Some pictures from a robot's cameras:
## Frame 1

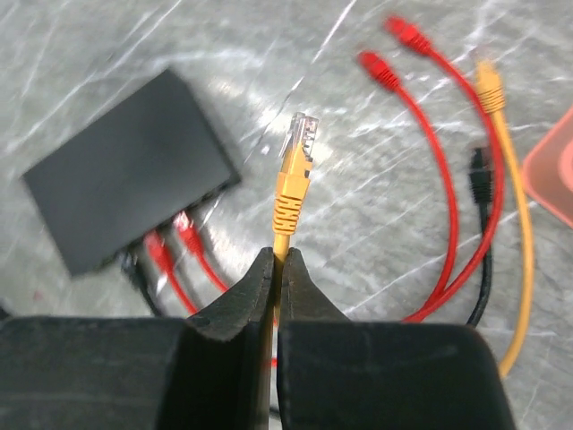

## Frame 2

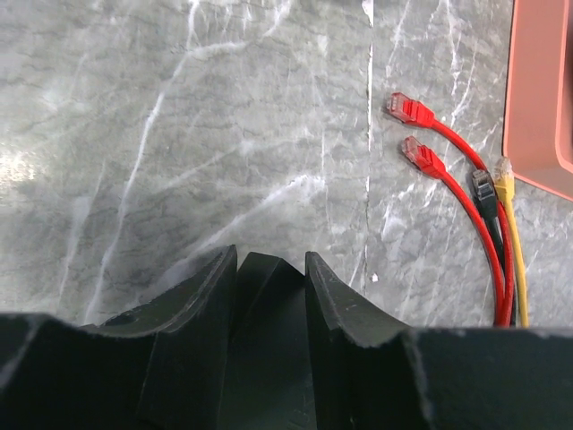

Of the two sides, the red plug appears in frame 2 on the right.
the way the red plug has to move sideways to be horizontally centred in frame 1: left.
